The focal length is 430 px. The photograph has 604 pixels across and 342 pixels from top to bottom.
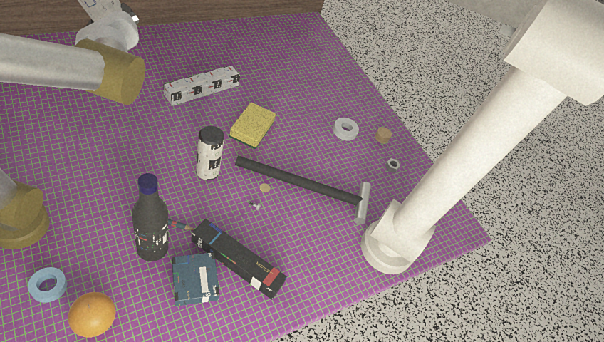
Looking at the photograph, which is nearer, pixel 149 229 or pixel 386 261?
pixel 149 229

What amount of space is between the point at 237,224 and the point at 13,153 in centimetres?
49.5

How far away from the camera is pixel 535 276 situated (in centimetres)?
184.9

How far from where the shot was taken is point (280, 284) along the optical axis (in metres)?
0.837

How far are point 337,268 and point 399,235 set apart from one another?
0.514 ft

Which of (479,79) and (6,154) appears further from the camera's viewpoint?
(479,79)

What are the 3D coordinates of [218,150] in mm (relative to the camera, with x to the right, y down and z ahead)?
(-177, -43, 910)

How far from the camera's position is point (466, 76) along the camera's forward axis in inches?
104.21

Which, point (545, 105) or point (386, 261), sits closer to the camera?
point (545, 105)

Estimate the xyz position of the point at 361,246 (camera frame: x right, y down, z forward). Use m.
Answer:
(0.134, 0.171, 0.970)

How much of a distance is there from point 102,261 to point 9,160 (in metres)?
0.313

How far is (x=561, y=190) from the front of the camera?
2.221 m

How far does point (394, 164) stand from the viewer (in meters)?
1.148

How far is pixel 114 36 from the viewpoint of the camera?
69.5 centimetres

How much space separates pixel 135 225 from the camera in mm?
749

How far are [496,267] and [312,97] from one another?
116.7 centimetres

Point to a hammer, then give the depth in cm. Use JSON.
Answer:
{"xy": [313, 186], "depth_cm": 102.0}

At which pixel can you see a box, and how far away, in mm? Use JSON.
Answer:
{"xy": [238, 258], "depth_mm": 848}

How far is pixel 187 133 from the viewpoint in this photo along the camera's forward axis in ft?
3.462
